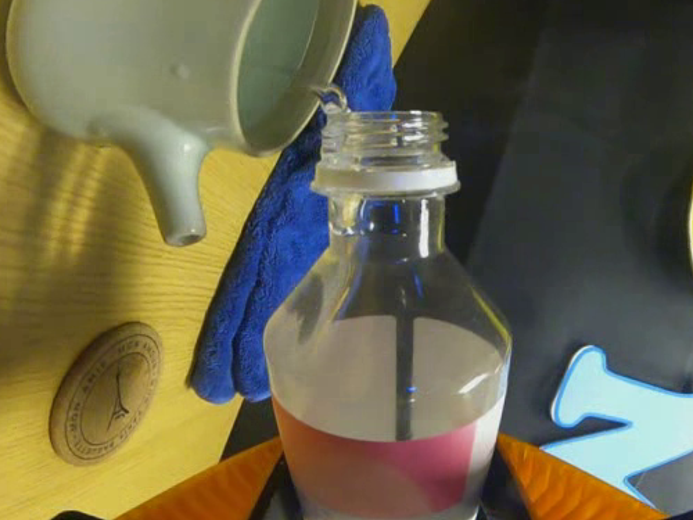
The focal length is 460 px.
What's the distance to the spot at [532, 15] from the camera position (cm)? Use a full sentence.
In camera coordinates, the spot at [532, 15] has a depth of 51.8 cm.
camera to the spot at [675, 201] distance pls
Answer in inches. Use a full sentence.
From the lens, the spot at [675, 201] is about 21.0 in away.
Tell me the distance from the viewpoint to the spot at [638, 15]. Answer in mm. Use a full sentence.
Measured from the camera, the spot at [638, 15] is 481 mm away.
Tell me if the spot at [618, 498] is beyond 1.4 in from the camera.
Yes
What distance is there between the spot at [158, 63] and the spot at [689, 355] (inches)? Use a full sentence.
The direct distance between the spot at [158, 63] and the spot at [689, 355] works out to 27.5 in.
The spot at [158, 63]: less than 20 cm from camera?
Yes
